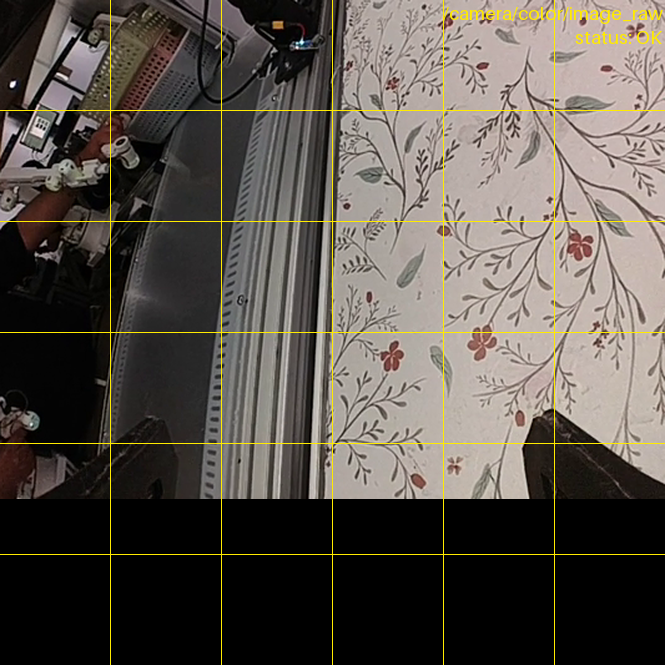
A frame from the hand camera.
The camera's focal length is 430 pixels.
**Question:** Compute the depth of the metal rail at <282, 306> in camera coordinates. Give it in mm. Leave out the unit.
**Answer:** 367

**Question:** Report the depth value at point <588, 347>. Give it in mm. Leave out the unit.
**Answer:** 174

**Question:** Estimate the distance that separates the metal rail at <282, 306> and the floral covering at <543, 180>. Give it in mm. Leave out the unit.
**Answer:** 237

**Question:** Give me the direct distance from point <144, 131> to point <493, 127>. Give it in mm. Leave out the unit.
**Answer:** 886

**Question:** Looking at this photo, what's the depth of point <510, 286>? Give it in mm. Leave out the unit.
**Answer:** 217

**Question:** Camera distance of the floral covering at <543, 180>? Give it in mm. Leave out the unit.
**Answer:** 221

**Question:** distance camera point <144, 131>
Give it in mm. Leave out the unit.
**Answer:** 920

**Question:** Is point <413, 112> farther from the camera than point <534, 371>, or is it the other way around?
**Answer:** point <413, 112>

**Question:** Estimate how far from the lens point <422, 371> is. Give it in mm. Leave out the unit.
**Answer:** 241

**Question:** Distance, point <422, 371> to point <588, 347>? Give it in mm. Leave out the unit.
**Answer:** 99

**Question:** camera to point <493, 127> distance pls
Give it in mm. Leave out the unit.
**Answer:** 260

